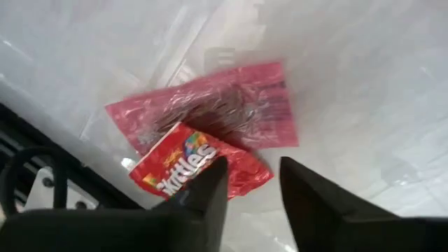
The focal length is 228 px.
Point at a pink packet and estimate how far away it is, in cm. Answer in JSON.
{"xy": [224, 108], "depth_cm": 13.2}
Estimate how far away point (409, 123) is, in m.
0.118
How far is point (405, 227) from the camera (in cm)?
3.7
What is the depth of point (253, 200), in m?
0.164
